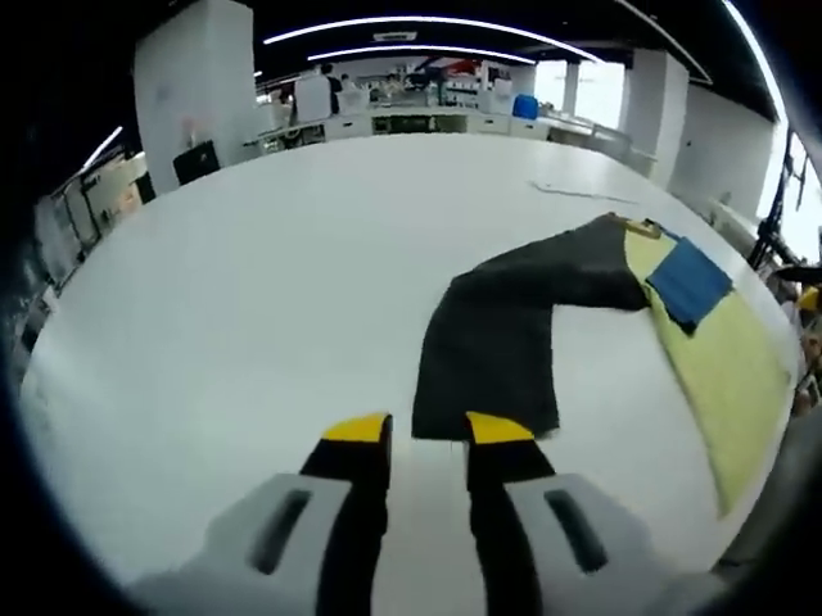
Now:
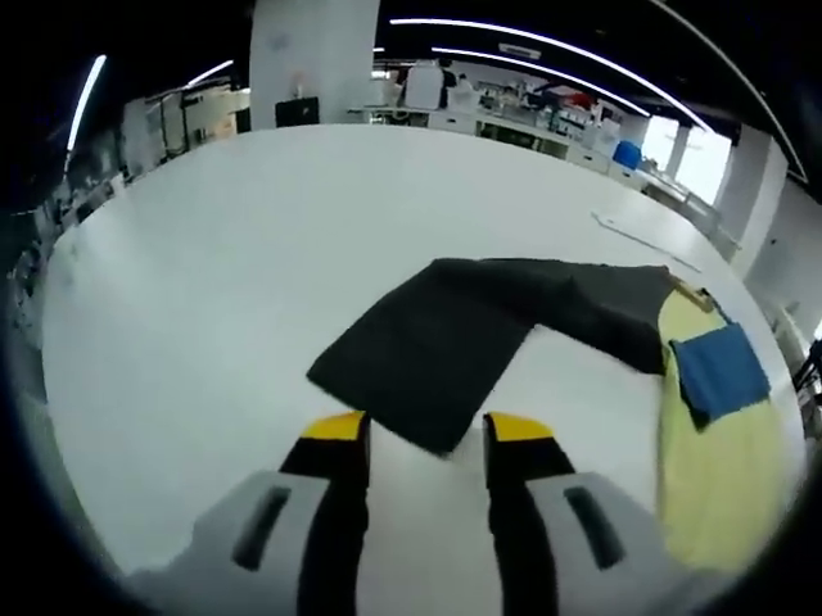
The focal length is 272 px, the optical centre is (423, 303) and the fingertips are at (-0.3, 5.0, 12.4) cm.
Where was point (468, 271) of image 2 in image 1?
[481, 283]
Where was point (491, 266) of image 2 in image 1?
[494, 271]
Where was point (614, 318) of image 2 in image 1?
[600, 277]
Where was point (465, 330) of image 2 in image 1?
[506, 335]
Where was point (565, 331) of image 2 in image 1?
[571, 302]
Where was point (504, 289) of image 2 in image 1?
[516, 286]
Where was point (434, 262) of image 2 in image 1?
[452, 284]
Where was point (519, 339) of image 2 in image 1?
[547, 324]
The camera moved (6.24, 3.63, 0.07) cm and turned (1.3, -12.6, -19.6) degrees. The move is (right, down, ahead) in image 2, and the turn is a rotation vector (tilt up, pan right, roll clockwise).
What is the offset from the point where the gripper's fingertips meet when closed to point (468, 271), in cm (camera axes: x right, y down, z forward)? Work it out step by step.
In image 1: (481, 283)
Lens distortion: small
Corrected for the turn = (481, 283) rotated by (-1.3, 12.6, 19.6) degrees = (549, 321)
Parallax in x = 549 - 468 = 81 px
Pixels from centre = 549 - 423 = 126 px
Depth = (focal length * move right - pixels from centre * move ahead) / parallax = (272 * 6.24 - 126 * 0.07) / 81 = (1697.28 - 8.82) / 81 = 1688.46 / 81 = 20.8 cm
Right of the camera = (x - centre x) * depth / focal length = (468 - 423) * 20.8 / 272 = 3.4 cm
Down from the camera = (y - centre y) * depth / focal length = (271 - 303) * 20.8 / 272 = -2.4 cm
From the fingertips = (right, down, depth) - fingertips = (3.4, -2.4, 20.8) - (-0.3, 5.0, 12.4) = (3.7, -7.4, 8.4) cm
Would closing now pinch that exact spot? no
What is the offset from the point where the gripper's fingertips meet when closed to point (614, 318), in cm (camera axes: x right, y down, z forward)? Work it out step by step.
In image 1: (600, 277)
Lens distortion: too large to triangulate
Depth ≈ 18.5 cm
Right of the camera ≈ 15.9 cm
Down from the camera ≈ 1.3 cm
From the fingertips = (right, down, depth) - fingertips = (15.9, 1.3, 18.5) - (-0.3, 5.0, 12.4) = (16.2, -3.7, 6.1) cm
Would closing now pinch that exact spot? no
